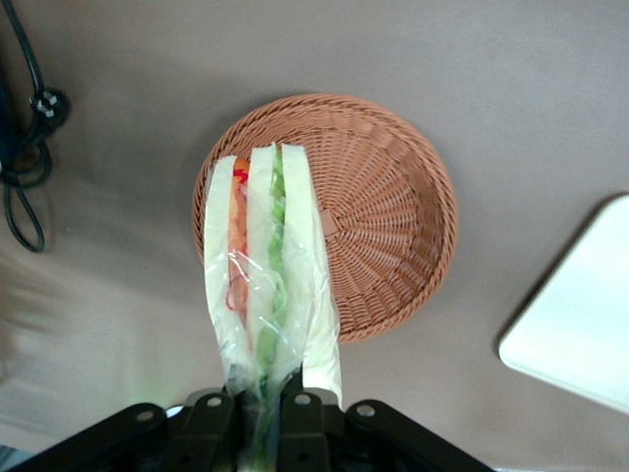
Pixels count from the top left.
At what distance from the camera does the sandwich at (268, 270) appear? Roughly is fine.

about 14 cm

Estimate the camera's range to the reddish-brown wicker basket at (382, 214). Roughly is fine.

about 45 cm

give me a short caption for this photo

a wrapped sandwich held by a gripper above a round wicker basket.

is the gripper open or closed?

it's closed around the thing it's holding.

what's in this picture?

a black gripper is holding a plastic-wrapped sandwich over a round woven basket on a pale grey surface, with a black cable on the left and a white object on the right.

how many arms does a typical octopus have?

eight arms

